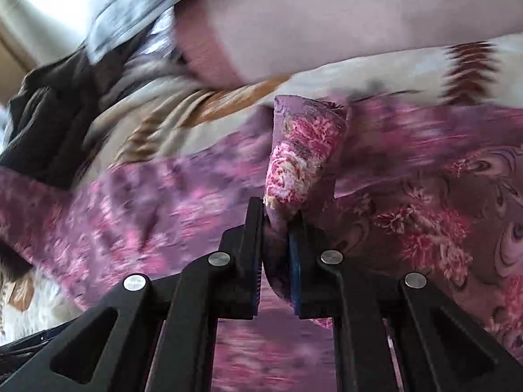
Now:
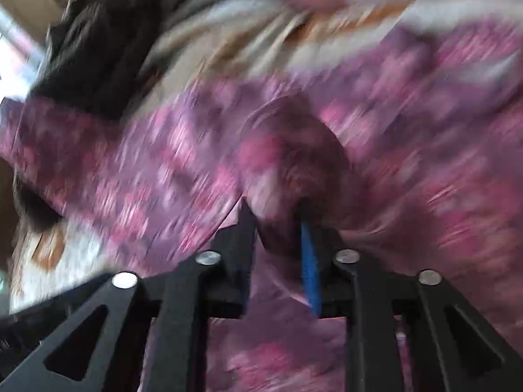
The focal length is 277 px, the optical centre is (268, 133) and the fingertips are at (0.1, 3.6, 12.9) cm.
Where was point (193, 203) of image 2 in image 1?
[114, 256]
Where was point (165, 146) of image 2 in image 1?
[98, 213]
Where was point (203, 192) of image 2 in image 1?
[120, 248]
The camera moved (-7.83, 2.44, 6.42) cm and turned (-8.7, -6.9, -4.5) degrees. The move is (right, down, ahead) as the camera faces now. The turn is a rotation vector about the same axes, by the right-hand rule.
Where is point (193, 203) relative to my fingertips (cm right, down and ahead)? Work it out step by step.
Same point in image 1: (114, 256)
Lens distortion: too large to triangulate
Depth by eye: about 19.6 cm
Right of the camera: about -5.6 cm
Down from the camera: about 5.2 cm
Offset = (right, down, depth) - fingertips = (-5.6, 5.2, 19.6) - (0.1, 3.6, 12.9) = (-5.7, 1.6, 6.7) cm
Between the fingers? no
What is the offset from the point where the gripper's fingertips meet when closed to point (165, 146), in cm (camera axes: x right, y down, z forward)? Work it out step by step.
Same point in image 1: (98, 213)
Lens distortion: too large to triangulate
Depth by eye: about 24.5 cm
Right of the camera: about -9.6 cm
Down from the camera: about 1.3 cm
Offset = (right, down, depth) - fingertips = (-9.6, 1.3, 24.5) - (0.1, 3.6, 12.9) = (-9.7, -2.3, 11.6) cm
Between the fingers? no
